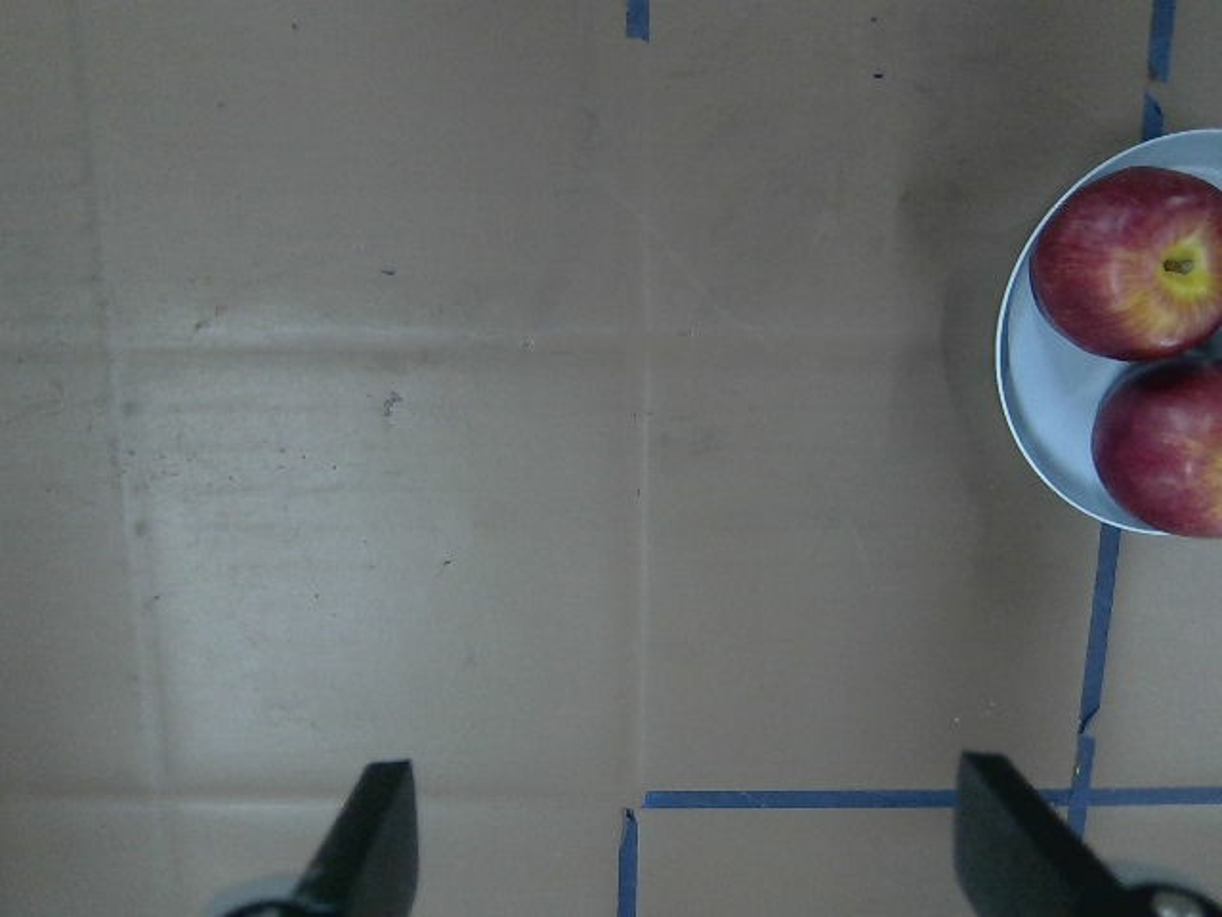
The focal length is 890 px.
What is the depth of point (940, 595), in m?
0.44
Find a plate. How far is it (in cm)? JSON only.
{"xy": [1054, 383], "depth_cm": 41.2}
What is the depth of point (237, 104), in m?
0.39
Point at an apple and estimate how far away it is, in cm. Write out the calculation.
Position in the image: (1127, 258)
Edge pixels: (1126, 169), (1126, 358)
Size in pixels = 358 - 169 = 189 px
Actual size ≈ 7.6 cm
Depth = focal length · actual size / size in pixels = 890 · 7.6 / 189 = 35.8 cm
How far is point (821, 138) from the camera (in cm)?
39.9
